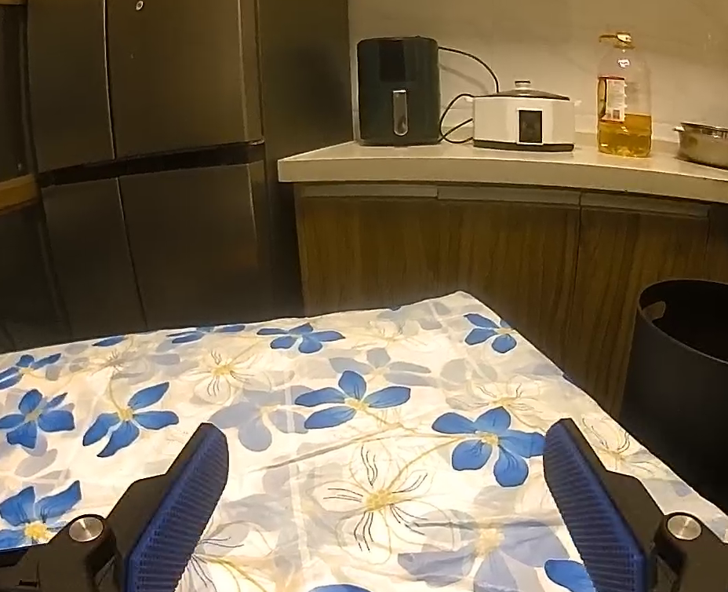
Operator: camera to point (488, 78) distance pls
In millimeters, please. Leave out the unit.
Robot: 1337
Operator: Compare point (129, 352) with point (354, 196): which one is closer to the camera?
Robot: point (129, 352)
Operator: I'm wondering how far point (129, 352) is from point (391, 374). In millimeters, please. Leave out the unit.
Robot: 316
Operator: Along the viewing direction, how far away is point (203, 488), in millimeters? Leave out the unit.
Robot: 97
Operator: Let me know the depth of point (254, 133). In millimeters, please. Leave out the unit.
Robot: 923
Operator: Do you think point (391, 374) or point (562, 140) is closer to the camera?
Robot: point (391, 374)
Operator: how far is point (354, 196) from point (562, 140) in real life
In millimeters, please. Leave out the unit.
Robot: 555
